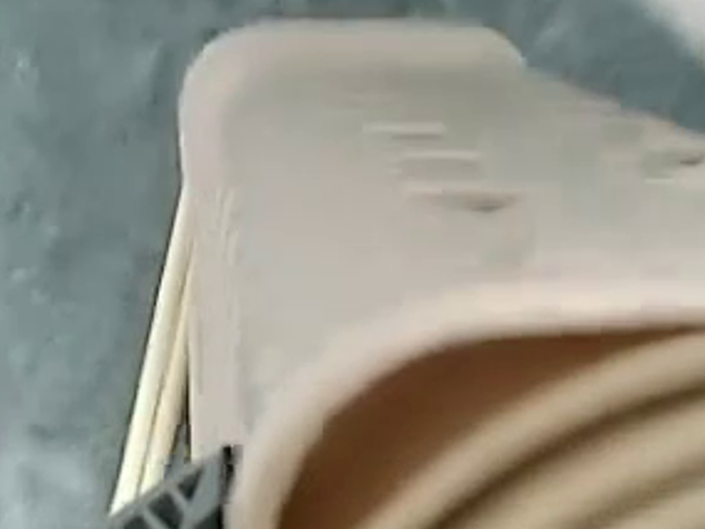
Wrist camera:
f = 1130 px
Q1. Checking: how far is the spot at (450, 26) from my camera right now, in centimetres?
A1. The spot at (450, 26) sits about 24.6 centimetres away.

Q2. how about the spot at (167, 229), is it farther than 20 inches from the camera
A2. no

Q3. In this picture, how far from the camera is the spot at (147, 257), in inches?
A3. Roughly 10.3 inches.

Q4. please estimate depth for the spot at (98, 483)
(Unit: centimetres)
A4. It's about 27.0 centimetres away.

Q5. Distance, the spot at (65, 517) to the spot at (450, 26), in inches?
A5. roughly 5.8 inches

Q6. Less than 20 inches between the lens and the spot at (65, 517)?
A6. yes

